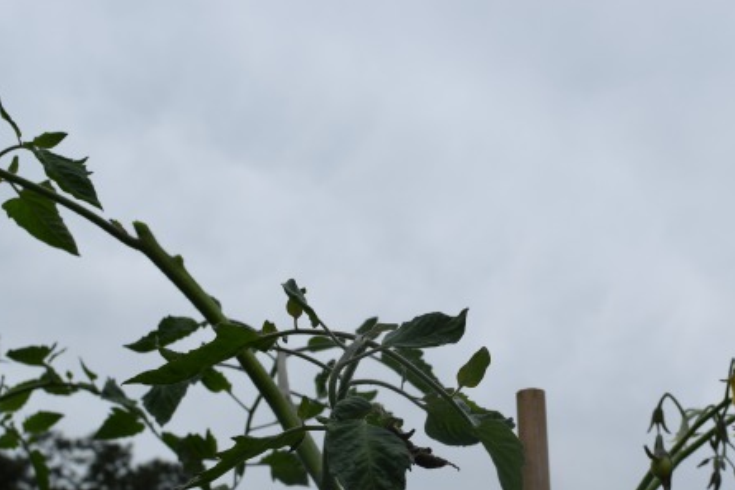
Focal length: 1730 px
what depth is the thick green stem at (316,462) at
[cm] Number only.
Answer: 84.4
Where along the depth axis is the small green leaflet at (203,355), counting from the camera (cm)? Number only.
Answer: 78.6
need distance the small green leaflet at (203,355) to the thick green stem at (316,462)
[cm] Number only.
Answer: 8.8
